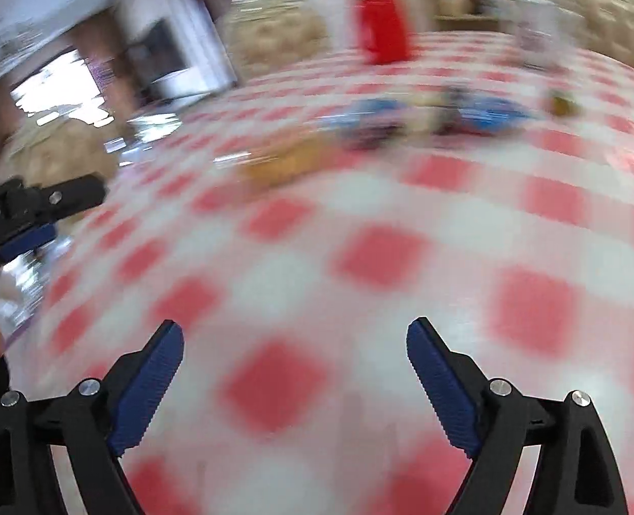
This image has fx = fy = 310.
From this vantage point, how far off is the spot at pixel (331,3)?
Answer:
It's about 1.197 metres away.
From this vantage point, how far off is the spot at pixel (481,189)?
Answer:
It's about 0.235 metres away.
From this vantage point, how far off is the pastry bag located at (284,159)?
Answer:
It's about 0.300 metres away.
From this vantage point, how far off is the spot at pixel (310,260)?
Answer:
It's about 0.234 metres away.
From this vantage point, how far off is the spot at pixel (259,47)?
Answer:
It's about 1.132 metres away.
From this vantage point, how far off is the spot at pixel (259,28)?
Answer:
It's about 1.106 metres away.
